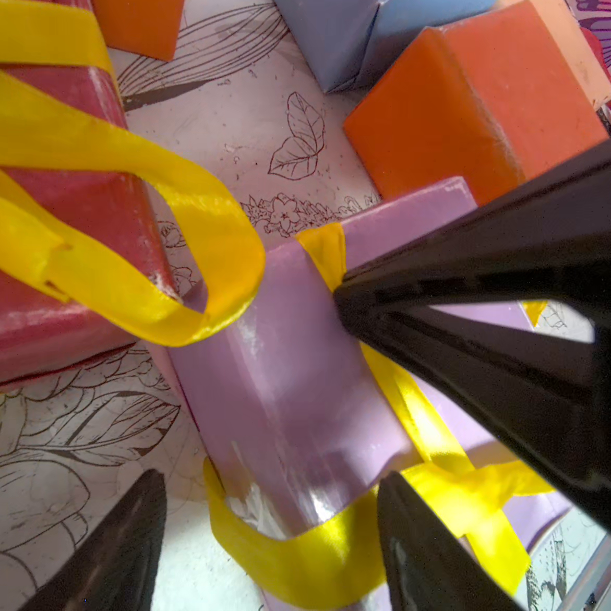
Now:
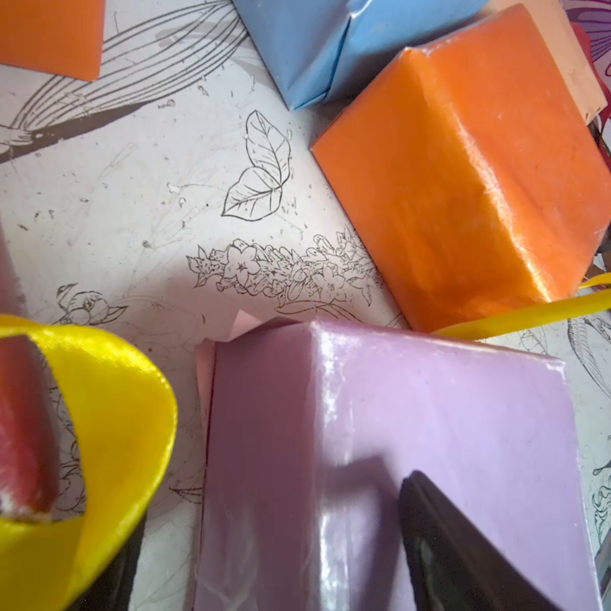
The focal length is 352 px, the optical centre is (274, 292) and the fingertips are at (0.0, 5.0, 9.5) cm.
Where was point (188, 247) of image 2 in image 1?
[241, 195]
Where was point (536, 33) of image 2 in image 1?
[540, 23]
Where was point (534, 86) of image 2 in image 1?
[539, 65]
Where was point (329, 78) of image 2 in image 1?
[358, 62]
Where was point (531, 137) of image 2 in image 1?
[537, 106]
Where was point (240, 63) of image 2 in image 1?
[282, 53]
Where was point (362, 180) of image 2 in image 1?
[387, 146]
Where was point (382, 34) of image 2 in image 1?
[405, 22]
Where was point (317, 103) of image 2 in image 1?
[347, 87]
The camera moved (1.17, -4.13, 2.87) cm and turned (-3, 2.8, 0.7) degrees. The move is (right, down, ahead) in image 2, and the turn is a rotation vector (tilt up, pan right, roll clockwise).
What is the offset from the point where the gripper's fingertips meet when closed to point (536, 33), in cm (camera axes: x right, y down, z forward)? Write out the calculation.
Same point in image 1: (540, 23)
Lens distortion: small, but non-square pixels can throw off triangulation
Depth ≈ 20.5 cm
Right of the camera ≈ 15.4 cm
Down from the camera ≈ -14.2 cm
From the fingertips = (right, down, depth) - fingertips = (15.4, -14.2, 20.5) - (0.0, 5.0, 9.5) = (15.4, -19.2, 11.0) cm
Would the fingertips close on that exact spot? no
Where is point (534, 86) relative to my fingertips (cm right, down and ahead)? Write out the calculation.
Same point in image 1: (539, 65)
Lens distortion: small, but non-square pixels can throw off triangulation
Depth ≈ 19.0 cm
Right of the camera ≈ 14.1 cm
Down from the camera ≈ -10.5 cm
From the fingertips = (right, down, depth) - fingertips = (14.1, -10.5, 19.0) - (0.0, 5.0, 9.5) = (14.1, -15.5, 9.5) cm
Would the fingertips close on that exact spot? no
